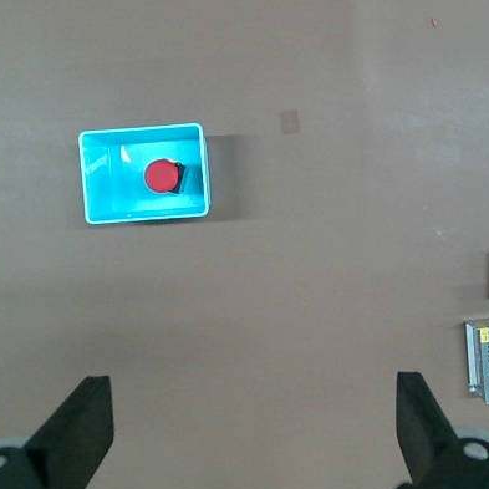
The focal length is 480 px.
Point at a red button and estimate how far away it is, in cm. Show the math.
Pixel: (163, 176)
Opposite edges: (144, 176), (179, 176)
Size in pixels = 179 − 144 = 35 px
Actual size ≈ 4.0 cm
Distance = focal length × actual size / size in pixels = 480 × 4.0 / 35 = 54.9 cm
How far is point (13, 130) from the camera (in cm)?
62.3
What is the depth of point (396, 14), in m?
0.626
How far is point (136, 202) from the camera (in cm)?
62.8
